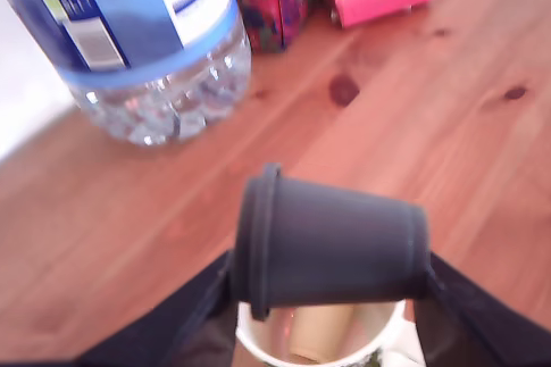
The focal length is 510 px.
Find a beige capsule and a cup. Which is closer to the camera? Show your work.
Beige capsule: pixel (322, 330), depth ≈ 26.3 cm
Cup: pixel (327, 366), depth ≈ 20.5 cm
Depths: 20.5 < 26.3
Closer to the camera: cup
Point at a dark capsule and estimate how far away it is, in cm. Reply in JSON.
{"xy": [331, 247], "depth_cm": 11.6}
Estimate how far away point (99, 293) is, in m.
0.339
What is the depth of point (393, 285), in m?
0.117
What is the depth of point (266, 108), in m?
0.437
